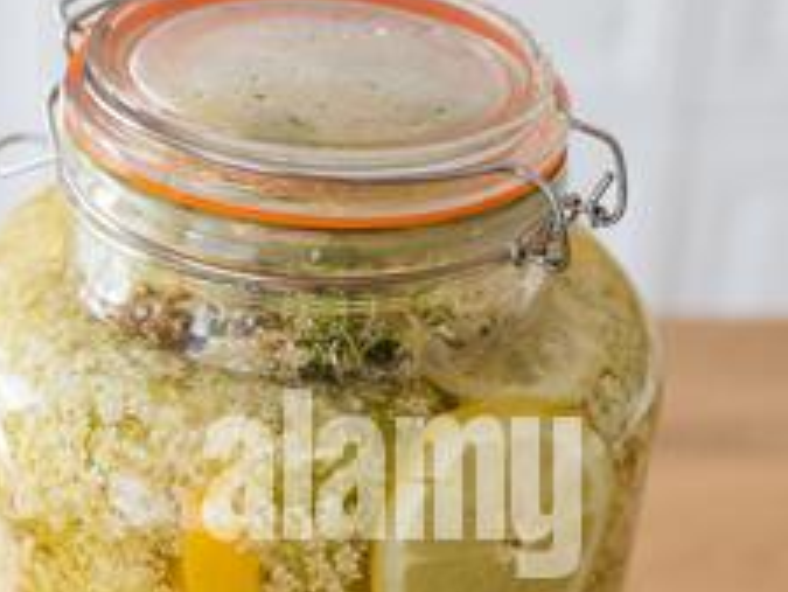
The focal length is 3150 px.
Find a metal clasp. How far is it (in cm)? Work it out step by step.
Pixel: (576, 204)
Edge pixels: (530, 260), (621, 145)
Apparent span = √((621 - 530)² + (260 - 145)²) = 147 px
True span ≈ 3.2 cm
Distance from the camera = focal length · true span / apparent span = 3150 · 3.2 / 147 = 68.6 cm
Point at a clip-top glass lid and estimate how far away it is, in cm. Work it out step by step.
Pixel: (313, 96)
Edge pixels: (64, 82), (565, 117)
Apparent span = √((565 - 64)² + (117 - 82)²) = 502 px
True span ≈ 10.7 cm
Distance from the camera = focal length · true span / apparent span = 3150 · 10.7 / 502 = 67.1 cm
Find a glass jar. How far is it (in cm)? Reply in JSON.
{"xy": [292, 569], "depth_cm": 65.5}
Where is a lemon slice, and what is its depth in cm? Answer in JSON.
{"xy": [481, 572], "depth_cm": 67.2}
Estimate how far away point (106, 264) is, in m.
0.679
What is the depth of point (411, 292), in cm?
65.8
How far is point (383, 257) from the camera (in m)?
0.649
